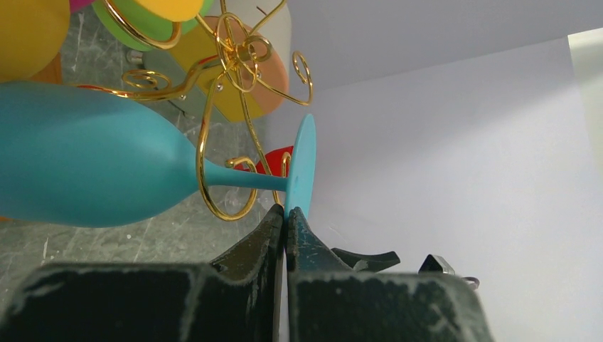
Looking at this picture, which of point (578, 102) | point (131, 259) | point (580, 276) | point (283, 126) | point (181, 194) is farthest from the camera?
point (283, 126)

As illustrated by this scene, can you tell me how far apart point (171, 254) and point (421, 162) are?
68.1cm

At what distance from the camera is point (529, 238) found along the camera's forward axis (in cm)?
74.9

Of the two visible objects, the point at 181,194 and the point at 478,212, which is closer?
the point at 181,194

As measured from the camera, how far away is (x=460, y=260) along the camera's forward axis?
79.0 cm

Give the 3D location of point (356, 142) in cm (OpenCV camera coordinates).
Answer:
(17.2, -9.3, 94.7)

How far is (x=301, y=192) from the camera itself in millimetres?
161

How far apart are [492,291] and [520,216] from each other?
0.20 m

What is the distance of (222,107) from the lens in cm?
59.0

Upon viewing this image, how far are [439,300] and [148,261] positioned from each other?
22.24 inches

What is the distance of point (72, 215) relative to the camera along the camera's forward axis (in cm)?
15.2

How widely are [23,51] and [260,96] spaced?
42.7 cm

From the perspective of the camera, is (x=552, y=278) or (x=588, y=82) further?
(x=588, y=82)

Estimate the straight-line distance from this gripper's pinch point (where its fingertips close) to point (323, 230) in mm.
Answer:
793

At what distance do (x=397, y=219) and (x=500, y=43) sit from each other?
551mm

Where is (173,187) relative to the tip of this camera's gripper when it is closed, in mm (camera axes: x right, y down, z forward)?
(-61, -10, 12)

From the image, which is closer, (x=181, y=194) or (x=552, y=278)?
(x=181, y=194)

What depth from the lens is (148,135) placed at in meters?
0.15

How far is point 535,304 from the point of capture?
722mm

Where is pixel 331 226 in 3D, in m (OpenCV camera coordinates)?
(0.093, 0.159, 0.918)

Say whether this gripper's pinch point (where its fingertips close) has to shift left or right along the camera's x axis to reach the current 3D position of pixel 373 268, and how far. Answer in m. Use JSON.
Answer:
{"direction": "right", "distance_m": 0.117}

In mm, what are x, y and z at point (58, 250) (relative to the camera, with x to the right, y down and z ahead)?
(-306, 98, 384)

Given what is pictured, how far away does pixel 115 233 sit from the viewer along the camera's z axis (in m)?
0.46

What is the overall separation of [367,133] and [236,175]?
826mm

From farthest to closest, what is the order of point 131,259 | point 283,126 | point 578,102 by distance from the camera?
1. point 283,126
2. point 578,102
3. point 131,259

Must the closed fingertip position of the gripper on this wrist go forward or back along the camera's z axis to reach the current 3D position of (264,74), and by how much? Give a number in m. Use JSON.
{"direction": "forward", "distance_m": 0.364}

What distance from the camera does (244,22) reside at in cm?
44.5
